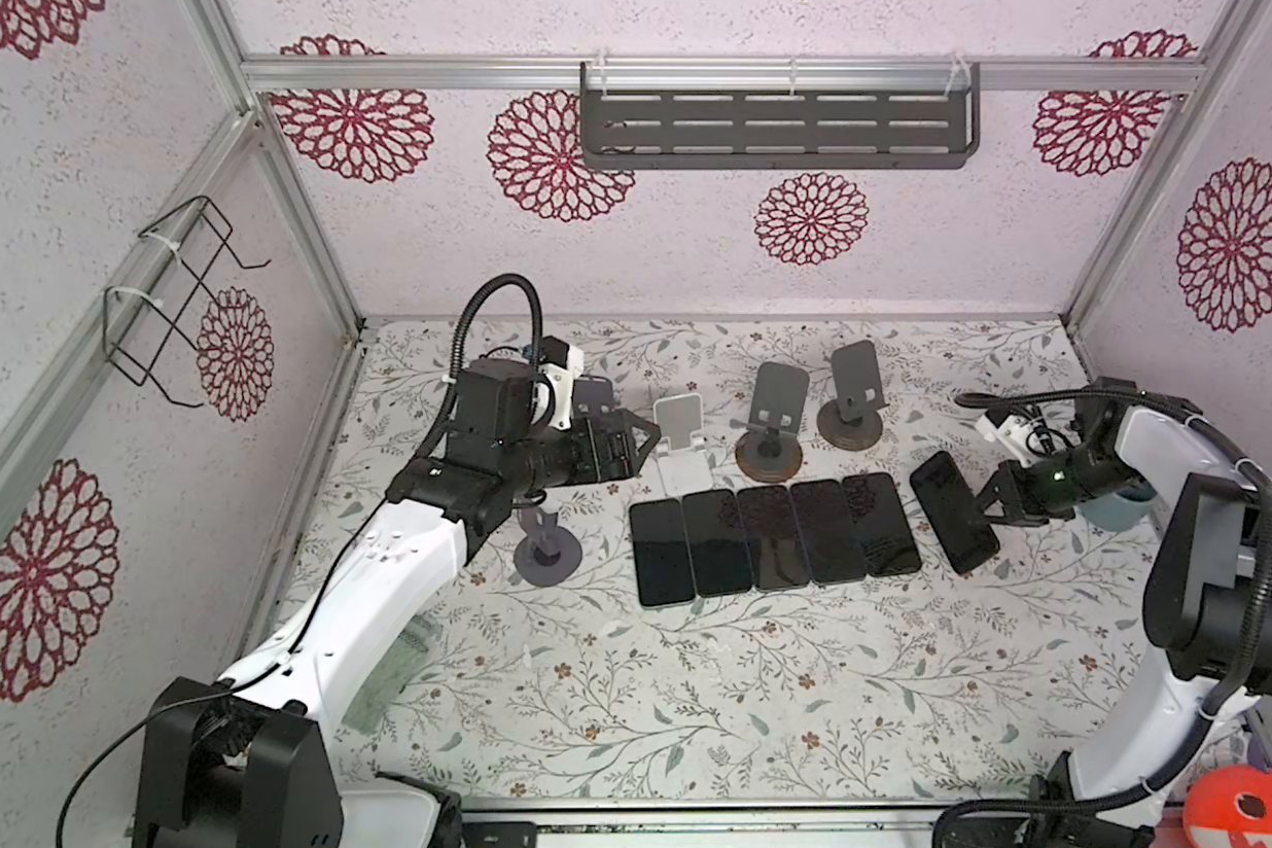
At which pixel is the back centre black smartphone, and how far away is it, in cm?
(669, 579), 94.8 cm
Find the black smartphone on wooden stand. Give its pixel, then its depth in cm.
(716, 534), 99.5 cm
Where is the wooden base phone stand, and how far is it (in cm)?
(770, 451), 106.1 cm
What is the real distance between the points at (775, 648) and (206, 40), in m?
0.969
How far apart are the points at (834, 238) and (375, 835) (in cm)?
95.6
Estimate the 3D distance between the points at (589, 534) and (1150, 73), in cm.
91.6
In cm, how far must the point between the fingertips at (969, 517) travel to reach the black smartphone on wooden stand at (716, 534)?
31.4
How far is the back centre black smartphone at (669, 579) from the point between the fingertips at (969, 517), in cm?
37.6
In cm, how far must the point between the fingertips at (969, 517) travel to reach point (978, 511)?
1.5
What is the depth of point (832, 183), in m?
1.104
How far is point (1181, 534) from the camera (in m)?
0.538
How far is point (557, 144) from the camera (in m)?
1.047
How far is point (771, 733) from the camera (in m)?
0.839
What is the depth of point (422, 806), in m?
0.632
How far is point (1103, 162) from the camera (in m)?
1.078
